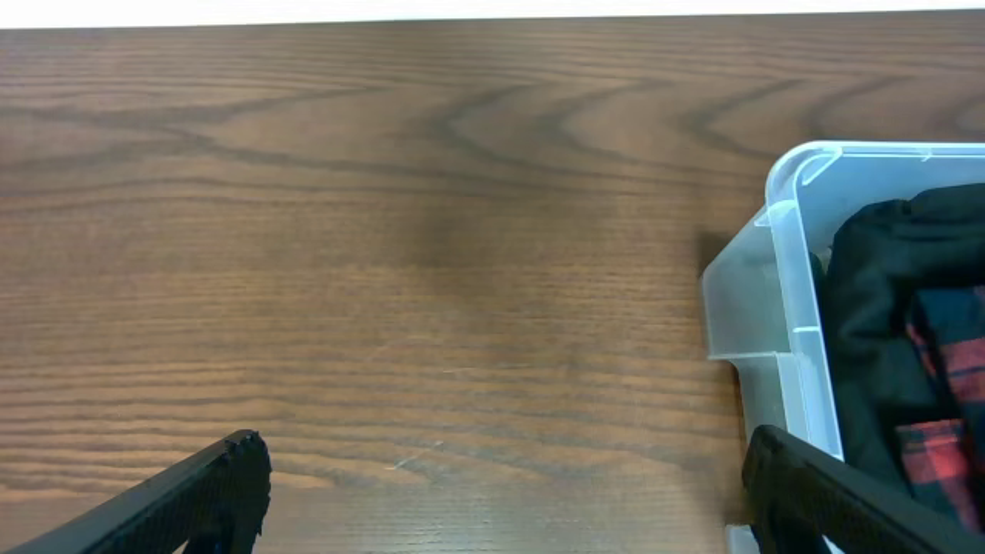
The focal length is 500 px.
Q: How far away from the fingertips is the container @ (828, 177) in mm?
A: 231
Q: Say whether the black garment @ (908, 246) is less than 100 mm from the pincer tips. Return a boolean.
A: False
Q: How far must the fingertips go to be at the plaid cloth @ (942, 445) in mm?
A: 237
